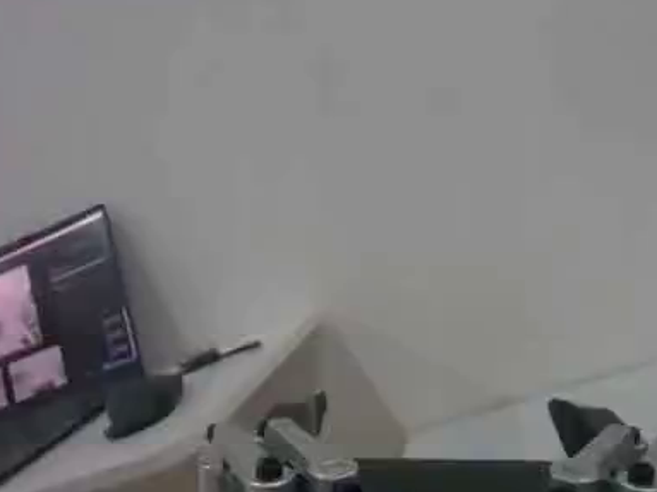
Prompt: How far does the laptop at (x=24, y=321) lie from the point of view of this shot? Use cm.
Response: 87.7 cm

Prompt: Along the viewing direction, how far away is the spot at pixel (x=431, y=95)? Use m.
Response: 0.670 m

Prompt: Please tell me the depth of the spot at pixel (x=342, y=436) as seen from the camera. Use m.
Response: 0.816 m

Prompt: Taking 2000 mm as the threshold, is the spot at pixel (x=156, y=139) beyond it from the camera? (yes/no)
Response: no

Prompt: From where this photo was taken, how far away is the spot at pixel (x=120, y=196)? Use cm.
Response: 83.7 cm

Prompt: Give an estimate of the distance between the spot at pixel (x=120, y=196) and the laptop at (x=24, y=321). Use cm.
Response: 23.4 cm

